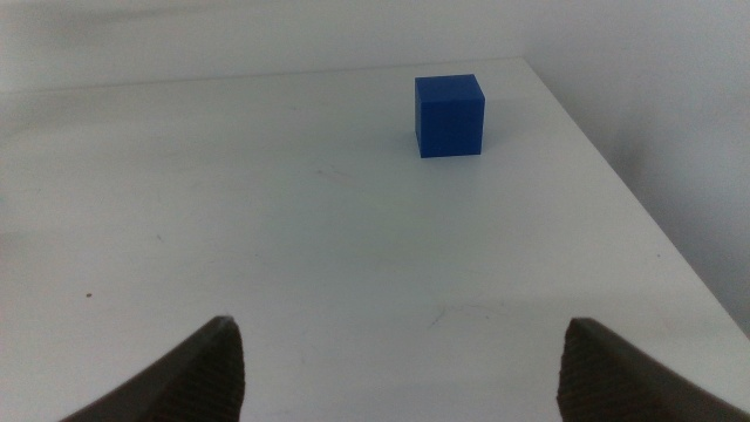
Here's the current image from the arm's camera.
A grasp on the blue cube requires a jaw opening of about 5.4 cm.
Measured from the camera, the blue cube is 42.0 cm away.
